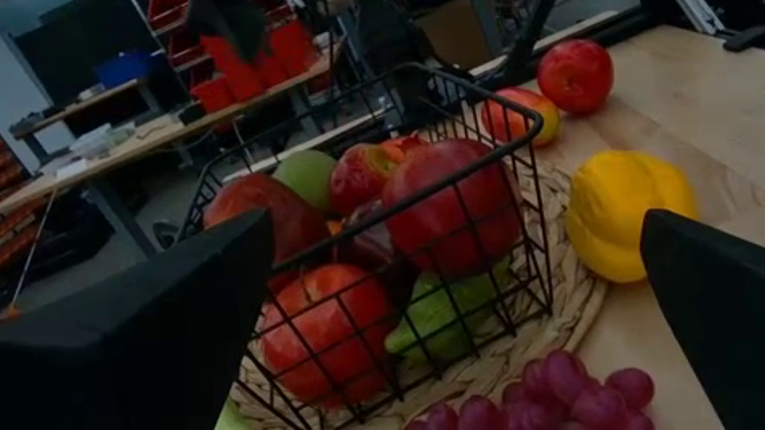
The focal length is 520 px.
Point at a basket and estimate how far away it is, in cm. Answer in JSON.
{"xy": [502, 326], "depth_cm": 32.5}
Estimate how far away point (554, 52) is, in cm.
57.4
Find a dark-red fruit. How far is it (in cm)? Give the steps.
Pixel: (595, 403)
Edges: (573, 408), (626, 408)
Size in pixels = 626 - 573 = 53 px
Physical size ≈ 2.2 cm
Distance from the camera = focal length · physical size / size in pixels = 520 · 2.2 / 53 = 21.6 cm
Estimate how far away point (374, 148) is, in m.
0.43
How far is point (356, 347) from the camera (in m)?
0.29
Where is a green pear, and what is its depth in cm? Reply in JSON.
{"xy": [302, 174], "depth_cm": 44.6}
